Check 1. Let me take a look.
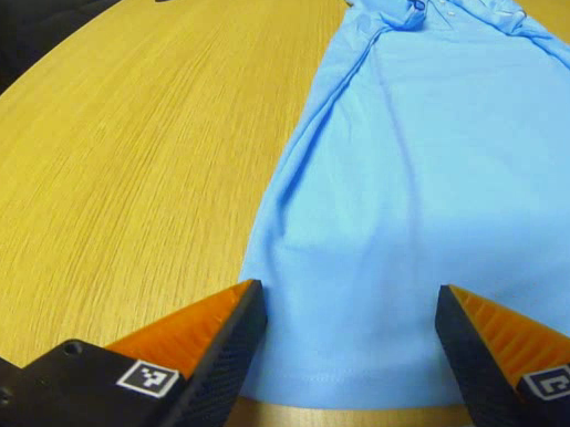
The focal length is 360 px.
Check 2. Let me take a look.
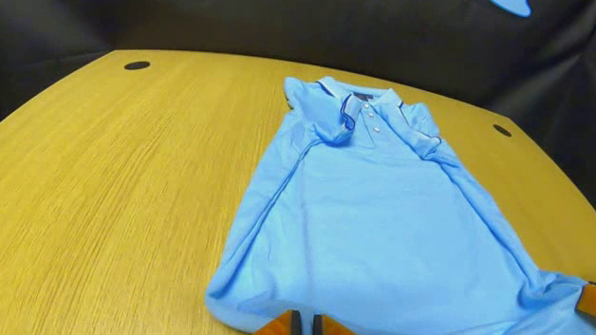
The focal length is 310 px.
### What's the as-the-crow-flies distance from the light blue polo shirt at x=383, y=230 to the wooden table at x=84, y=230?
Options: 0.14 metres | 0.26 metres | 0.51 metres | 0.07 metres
0.26 metres

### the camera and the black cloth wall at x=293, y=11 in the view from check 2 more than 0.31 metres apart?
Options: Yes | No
Yes

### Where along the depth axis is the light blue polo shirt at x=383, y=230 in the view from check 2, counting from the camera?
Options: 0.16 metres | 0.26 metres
0.26 metres

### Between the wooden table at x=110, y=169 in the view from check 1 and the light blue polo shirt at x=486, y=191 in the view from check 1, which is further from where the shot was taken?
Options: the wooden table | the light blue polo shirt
the wooden table

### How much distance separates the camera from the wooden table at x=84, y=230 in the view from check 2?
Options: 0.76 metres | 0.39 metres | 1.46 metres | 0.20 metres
0.20 metres

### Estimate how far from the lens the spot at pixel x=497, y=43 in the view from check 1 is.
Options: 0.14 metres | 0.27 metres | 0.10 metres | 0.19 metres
0.27 metres

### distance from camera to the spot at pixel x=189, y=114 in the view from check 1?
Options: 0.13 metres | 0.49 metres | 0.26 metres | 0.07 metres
0.26 metres

